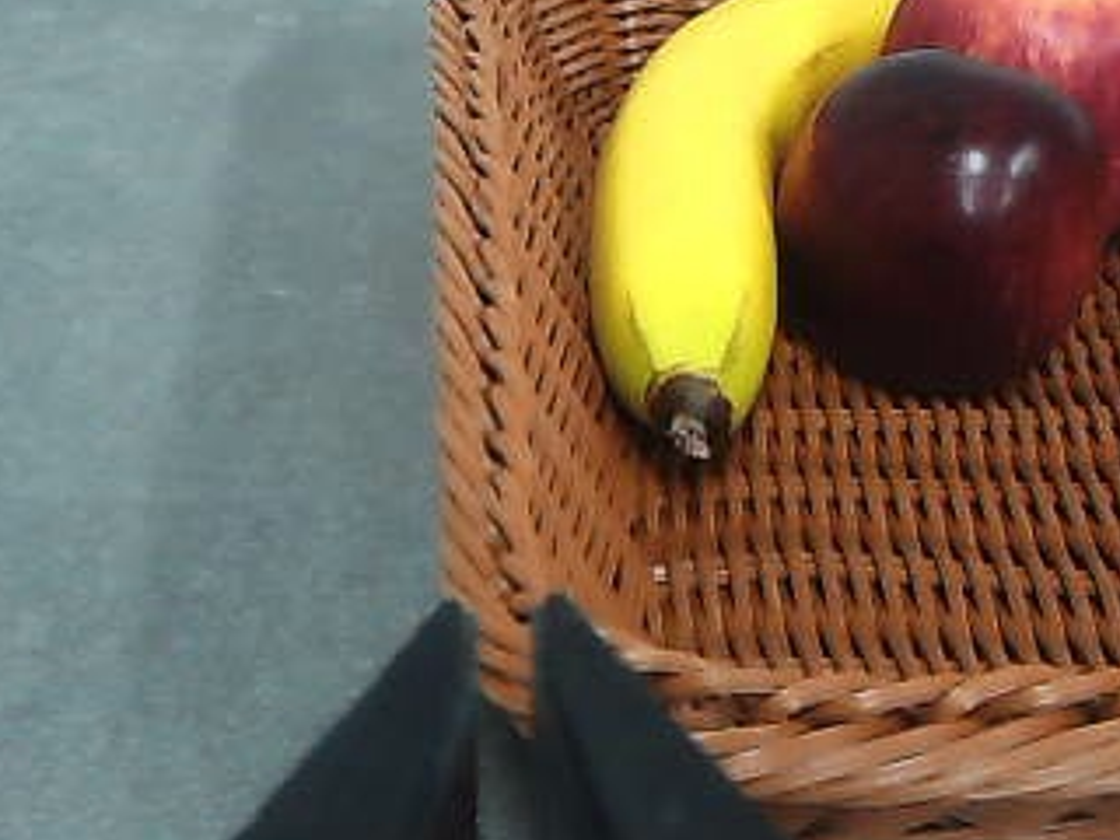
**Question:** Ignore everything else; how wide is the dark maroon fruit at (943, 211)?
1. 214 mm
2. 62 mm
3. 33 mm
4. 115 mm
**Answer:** 2.

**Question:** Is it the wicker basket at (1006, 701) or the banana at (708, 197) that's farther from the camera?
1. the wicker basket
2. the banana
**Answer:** 2.

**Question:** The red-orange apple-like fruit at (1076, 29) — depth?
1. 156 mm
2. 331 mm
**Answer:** 2.

